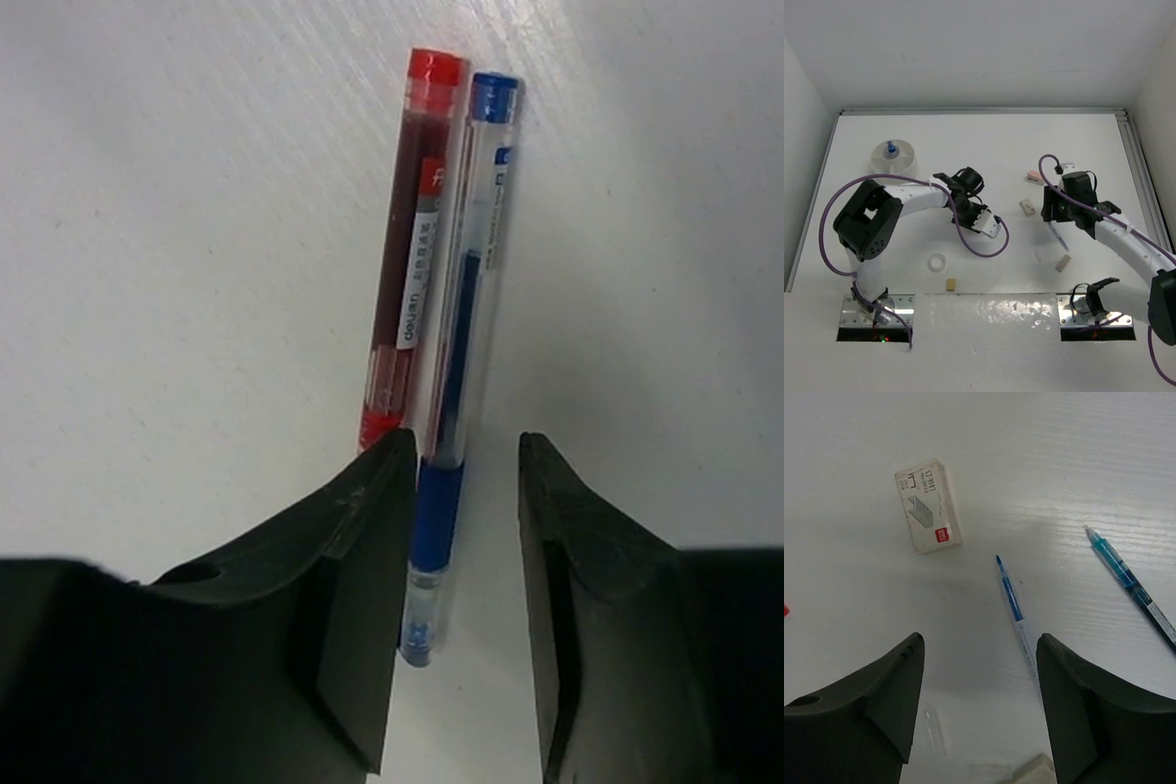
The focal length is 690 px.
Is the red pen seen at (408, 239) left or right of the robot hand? left
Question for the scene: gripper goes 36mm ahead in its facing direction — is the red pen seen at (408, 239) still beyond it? No.
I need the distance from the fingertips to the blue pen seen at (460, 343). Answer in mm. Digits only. 22
